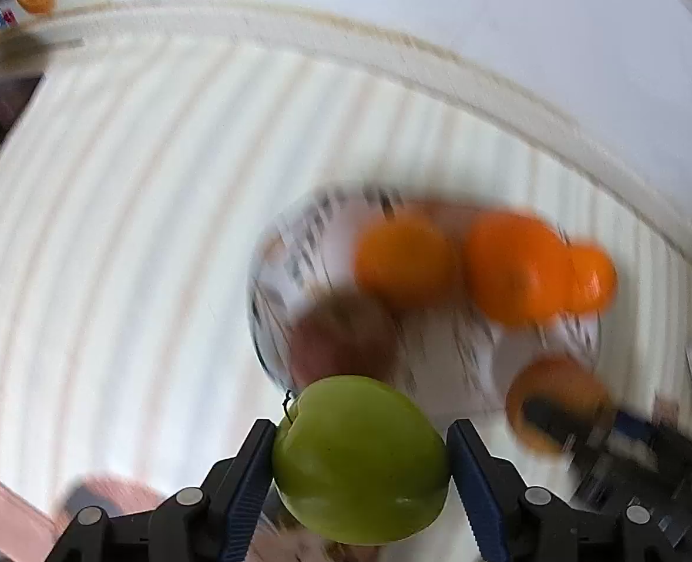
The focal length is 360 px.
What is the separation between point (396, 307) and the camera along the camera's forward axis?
0.723ft

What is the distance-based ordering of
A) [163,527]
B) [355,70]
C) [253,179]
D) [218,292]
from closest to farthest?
[163,527] < [218,292] < [253,179] < [355,70]

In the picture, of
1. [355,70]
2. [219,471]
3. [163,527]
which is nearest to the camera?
[163,527]

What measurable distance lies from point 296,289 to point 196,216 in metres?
0.099

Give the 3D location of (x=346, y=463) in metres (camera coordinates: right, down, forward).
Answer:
(0.000, 0.047, 0.085)

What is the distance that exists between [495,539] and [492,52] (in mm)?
342

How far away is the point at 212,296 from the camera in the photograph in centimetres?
24.5

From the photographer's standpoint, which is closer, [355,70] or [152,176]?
[152,176]

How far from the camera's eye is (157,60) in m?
0.288

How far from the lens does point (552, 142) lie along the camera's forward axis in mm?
311

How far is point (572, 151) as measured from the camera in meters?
0.309

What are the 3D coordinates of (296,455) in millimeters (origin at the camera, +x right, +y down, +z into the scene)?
(-14, 47, 89)

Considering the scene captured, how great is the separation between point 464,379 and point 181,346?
205 mm

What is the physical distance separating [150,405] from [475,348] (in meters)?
0.244

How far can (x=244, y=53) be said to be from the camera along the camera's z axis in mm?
301

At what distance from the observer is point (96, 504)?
0.624 feet

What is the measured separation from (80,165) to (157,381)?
0.696ft

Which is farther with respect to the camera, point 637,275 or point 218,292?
point 637,275

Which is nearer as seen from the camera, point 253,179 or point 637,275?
point 253,179

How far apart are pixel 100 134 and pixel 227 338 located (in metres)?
0.236

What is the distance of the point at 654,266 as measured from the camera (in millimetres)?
328

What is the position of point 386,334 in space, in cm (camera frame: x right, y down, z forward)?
(2.2, 2.9, 19.6)

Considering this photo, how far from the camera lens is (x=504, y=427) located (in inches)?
9.92
